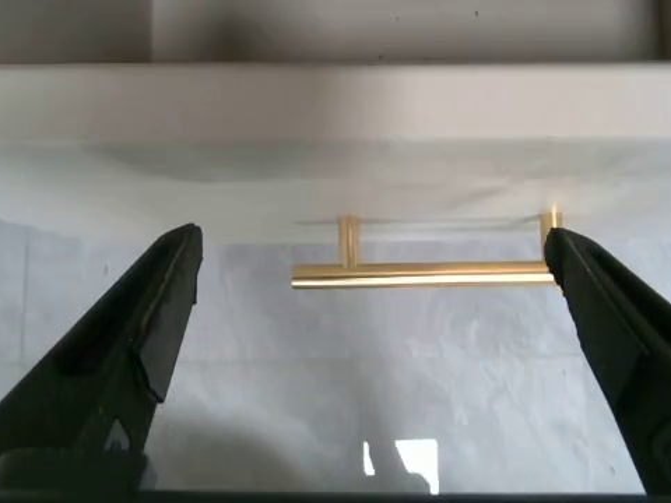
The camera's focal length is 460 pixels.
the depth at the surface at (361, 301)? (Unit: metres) Around 0.675 metres
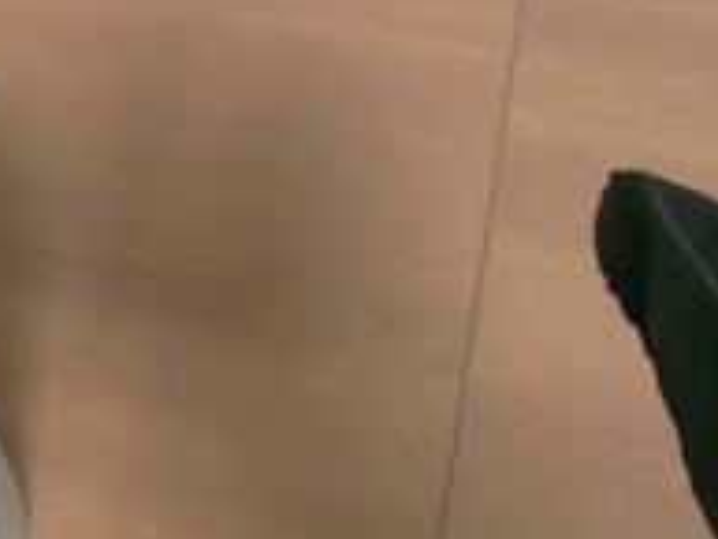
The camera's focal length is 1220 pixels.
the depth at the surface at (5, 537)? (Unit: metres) Around 0.380 metres
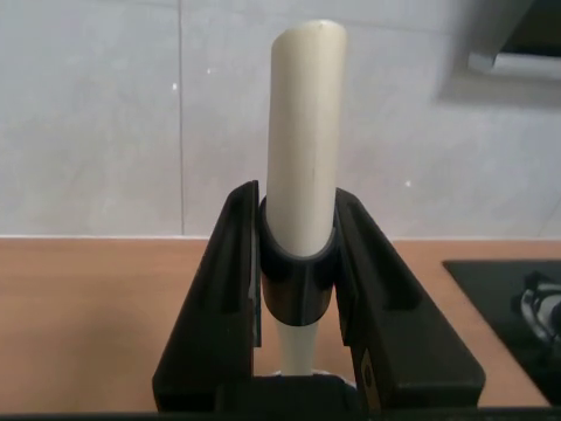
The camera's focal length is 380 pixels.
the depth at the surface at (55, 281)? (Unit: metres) Around 0.571 metres
